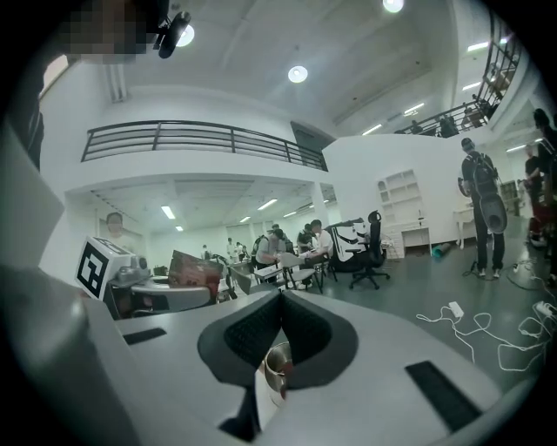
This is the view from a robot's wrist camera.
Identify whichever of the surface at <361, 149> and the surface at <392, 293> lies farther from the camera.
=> The surface at <361, 149>.
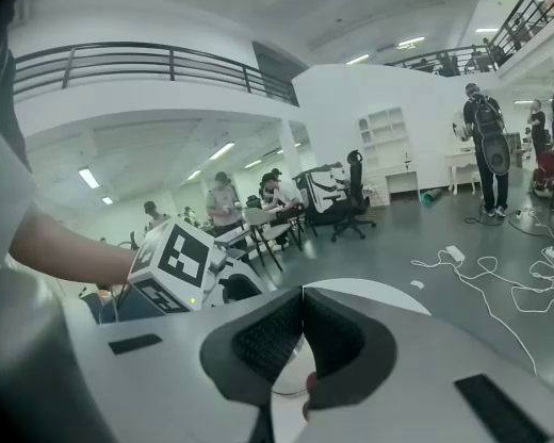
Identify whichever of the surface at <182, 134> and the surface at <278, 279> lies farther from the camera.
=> The surface at <182, 134>.
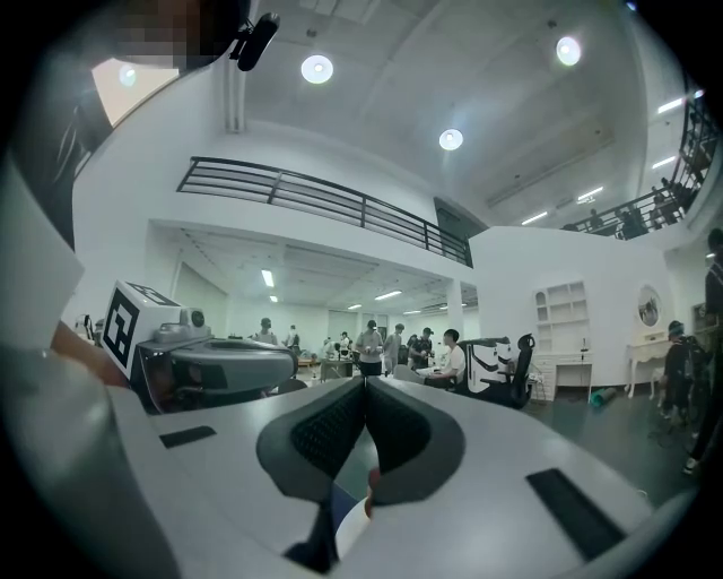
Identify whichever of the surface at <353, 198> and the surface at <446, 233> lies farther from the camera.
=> The surface at <446, 233>.
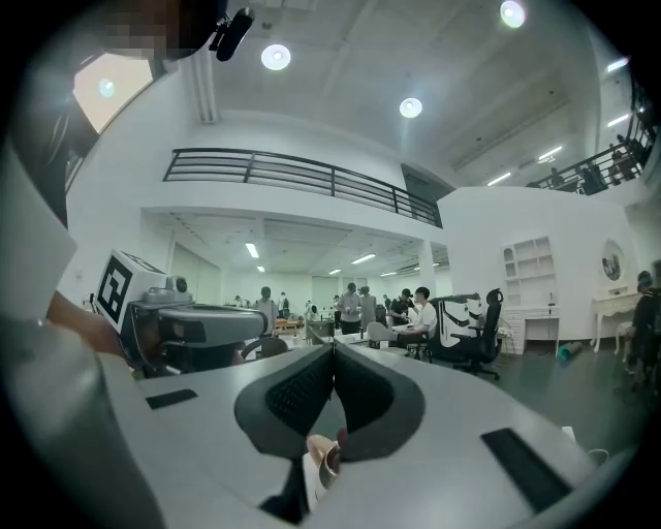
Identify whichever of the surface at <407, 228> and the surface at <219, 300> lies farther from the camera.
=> The surface at <219, 300>.
